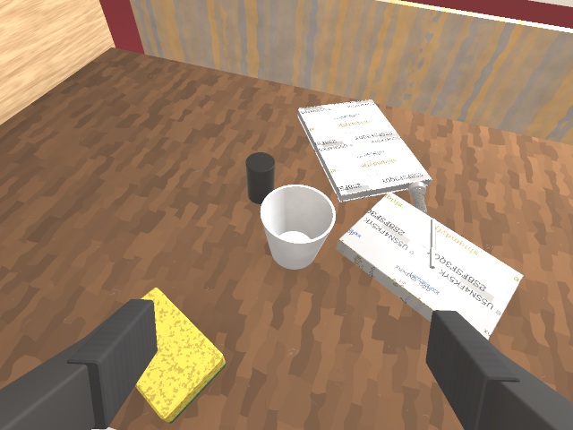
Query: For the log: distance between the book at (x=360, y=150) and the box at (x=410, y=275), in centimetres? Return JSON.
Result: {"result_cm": 23.4}
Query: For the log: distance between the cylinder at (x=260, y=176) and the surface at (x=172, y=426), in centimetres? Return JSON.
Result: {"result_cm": 28.8}
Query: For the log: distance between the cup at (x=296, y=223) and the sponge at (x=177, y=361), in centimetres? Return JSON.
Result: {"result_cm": 21.4}
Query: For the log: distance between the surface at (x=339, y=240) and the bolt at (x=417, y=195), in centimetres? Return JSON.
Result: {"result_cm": 15.1}
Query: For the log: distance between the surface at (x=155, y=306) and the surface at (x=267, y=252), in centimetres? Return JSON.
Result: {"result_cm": 14.8}
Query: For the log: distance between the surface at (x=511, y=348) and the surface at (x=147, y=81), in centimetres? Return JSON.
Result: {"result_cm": 74.0}
